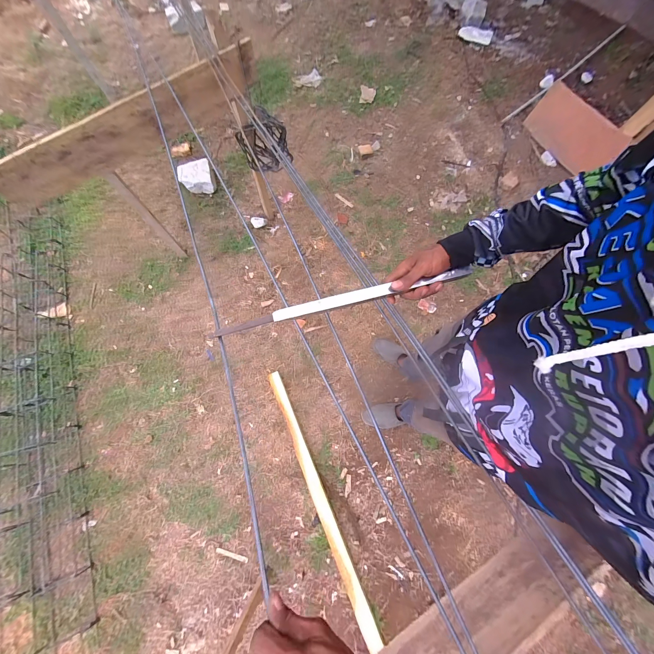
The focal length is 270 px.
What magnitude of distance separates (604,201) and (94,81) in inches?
114.11

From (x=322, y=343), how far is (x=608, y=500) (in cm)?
123.1

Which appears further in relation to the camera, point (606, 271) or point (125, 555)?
point (125, 555)

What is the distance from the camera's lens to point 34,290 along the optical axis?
145.4 cm

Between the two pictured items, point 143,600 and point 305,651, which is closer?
point 305,651

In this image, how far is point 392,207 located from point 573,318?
1613 mm

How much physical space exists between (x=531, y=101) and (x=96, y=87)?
2968 mm

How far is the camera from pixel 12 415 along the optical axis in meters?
1.247

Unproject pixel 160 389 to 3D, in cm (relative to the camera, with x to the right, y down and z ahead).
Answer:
(-82.1, 30.7, 135.6)

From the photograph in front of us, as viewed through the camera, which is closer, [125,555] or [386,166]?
[125,555]

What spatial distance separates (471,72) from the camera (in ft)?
6.552

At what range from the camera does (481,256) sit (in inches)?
17.04

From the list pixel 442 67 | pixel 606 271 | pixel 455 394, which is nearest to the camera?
pixel 606 271

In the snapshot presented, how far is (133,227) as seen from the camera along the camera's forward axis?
1.621 m

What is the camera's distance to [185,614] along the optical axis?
108.7 centimetres

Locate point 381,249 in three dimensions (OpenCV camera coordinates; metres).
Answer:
(0.318, -0.451, 1.599)

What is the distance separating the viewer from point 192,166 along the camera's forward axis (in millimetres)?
1671

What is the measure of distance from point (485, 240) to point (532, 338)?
19.6cm

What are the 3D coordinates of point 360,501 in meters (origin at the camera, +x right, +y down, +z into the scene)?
(0.141, 0.745, 1.175)

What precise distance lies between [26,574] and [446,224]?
251.6 centimetres

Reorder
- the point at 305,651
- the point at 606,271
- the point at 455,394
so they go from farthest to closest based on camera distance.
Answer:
the point at 455,394
the point at 305,651
the point at 606,271

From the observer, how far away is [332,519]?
114.9 cm

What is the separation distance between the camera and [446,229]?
1610 mm
